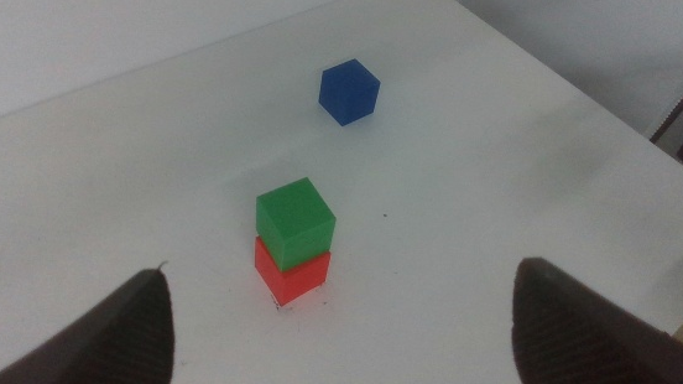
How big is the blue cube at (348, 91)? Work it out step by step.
Physical span: about 7.4 cm
Edges: (326, 69), (370, 113)
Span in pixels = sqrt((370 - 326)^2 + (113 - 69)^2) = 62 px
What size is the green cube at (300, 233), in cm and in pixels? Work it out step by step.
Physical span: about 6.6 cm
Edges: (279, 189), (312, 258)
Span in pixels = sqrt((312 - 279)^2 + (258 - 189)^2) = 76 px
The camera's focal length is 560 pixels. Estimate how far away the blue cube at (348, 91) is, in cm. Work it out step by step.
Depth = focal length * physical span / span in pixels = 560 * 7.4 / 62 = 66.8 cm
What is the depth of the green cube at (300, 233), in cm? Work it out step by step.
Depth = focal length * physical span / span in pixels = 560 * 6.6 / 76 = 48.6 cm
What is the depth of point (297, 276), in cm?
48.4
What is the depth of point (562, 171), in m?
0.64
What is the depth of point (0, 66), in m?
0.60
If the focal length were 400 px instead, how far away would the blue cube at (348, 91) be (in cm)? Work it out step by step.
Depth = focal length * physical span / span in pixels = 400 * 7.4 / 62 = 47.7 cm
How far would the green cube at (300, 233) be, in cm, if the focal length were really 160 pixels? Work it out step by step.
Depth = focal length * physical span / span in pixels = 160 * 6.6 / 76 = 13.9 cm
